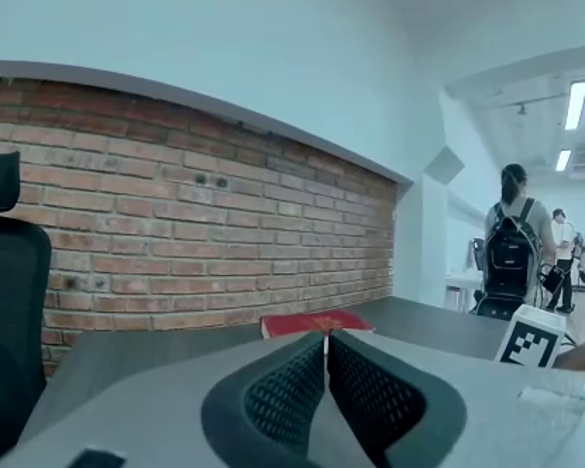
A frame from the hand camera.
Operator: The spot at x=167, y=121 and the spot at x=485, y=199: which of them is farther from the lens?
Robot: Between the spot at x=167, y=121 and the spot at x=485, y=199, the greater distance from the camera belongs to the spot at x=485, y=199.
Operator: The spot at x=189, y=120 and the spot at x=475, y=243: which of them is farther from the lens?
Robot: Between the spot at x=189, y=120 and the spot at x=475, y=243, the greater distance from the camera belongs to the spot at x=475, y=243.
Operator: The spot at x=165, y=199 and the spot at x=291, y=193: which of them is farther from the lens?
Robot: Between the spot at x=165, y=199 and the spot at x=291, y=193, the greater distance from the camera belongs to the spot at x=291, y=193.
